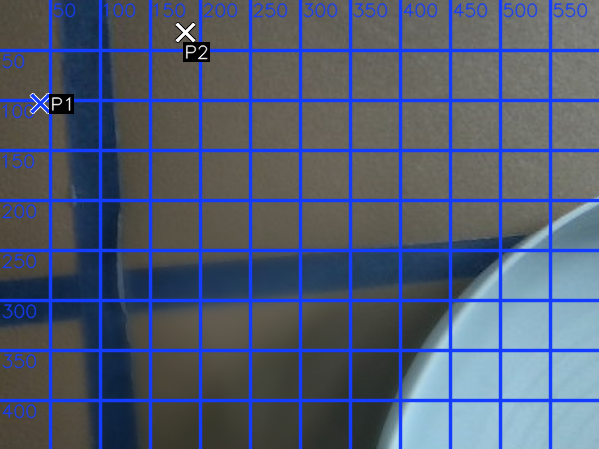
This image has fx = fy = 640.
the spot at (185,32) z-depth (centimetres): 14.7
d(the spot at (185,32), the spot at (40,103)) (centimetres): 3.6
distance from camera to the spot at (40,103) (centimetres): 14.4
